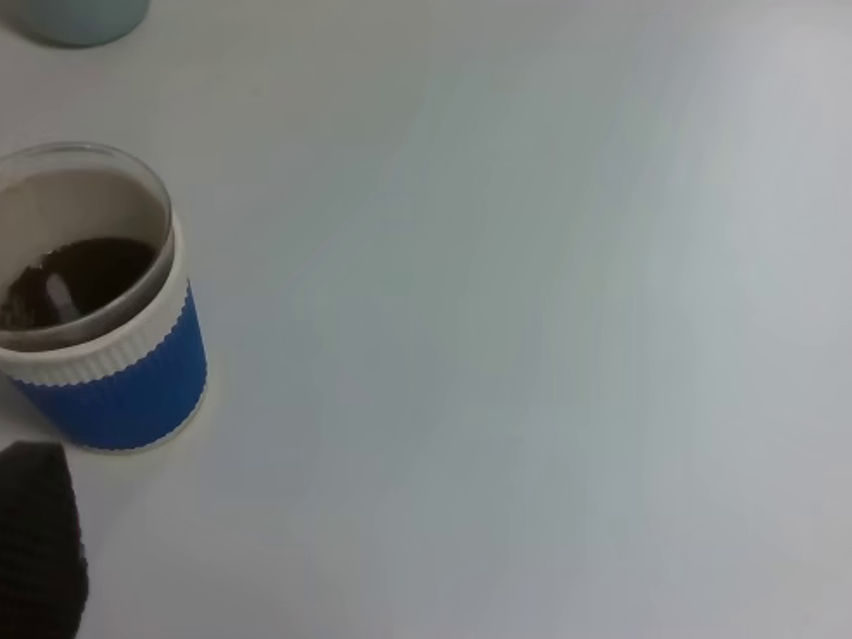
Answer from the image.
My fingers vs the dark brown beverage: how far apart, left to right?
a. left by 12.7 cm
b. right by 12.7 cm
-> a.
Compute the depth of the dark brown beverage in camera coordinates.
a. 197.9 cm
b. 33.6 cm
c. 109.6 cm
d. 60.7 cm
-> b.
